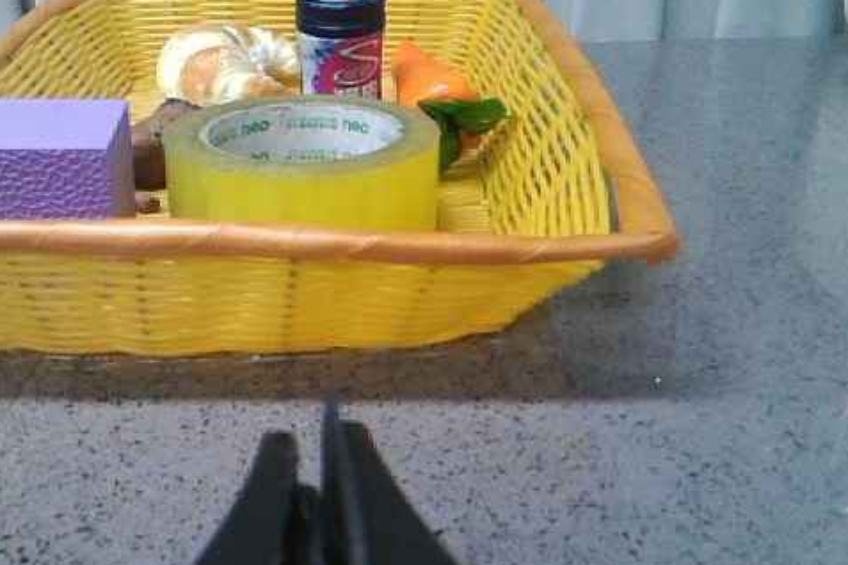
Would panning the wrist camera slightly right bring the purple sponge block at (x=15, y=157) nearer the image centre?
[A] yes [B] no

B

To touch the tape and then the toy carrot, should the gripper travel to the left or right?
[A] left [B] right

B

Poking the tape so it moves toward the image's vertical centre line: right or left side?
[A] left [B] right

A

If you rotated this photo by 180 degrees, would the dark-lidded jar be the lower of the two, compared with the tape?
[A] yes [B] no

A

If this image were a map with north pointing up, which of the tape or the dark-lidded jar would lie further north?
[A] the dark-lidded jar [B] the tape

A

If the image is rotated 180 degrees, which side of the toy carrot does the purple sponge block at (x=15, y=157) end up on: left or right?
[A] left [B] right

B

